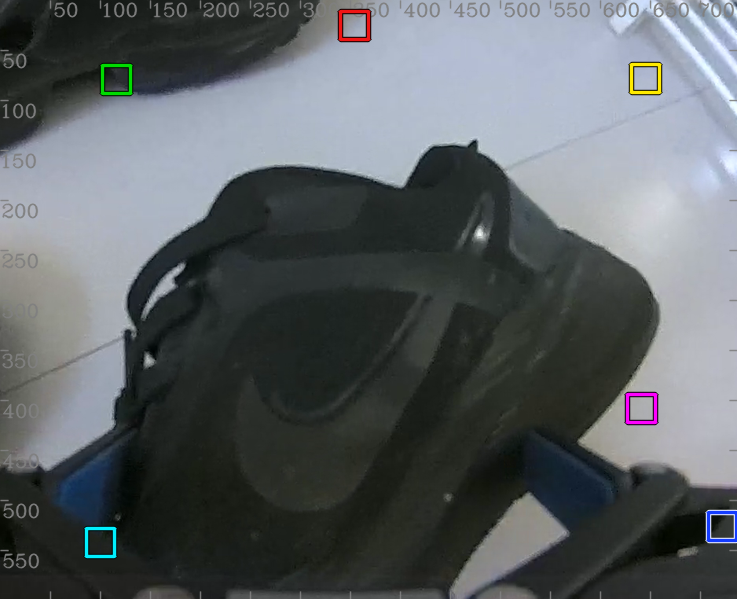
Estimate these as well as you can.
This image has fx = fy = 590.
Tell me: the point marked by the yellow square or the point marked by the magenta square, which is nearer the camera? the point marked by the magenta square
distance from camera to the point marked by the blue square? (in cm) about 7.3 centimetres
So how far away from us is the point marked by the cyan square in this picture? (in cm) about 7.2 centimetres
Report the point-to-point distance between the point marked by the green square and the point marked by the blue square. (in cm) about 27.3 centimetres
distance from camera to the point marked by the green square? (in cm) about 23.7 centimetres
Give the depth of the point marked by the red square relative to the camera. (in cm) about 31.5 centimetres
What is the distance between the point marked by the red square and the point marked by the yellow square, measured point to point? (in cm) about 24.6 centimetres
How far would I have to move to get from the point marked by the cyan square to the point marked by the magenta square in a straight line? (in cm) about 27.8 centimetres
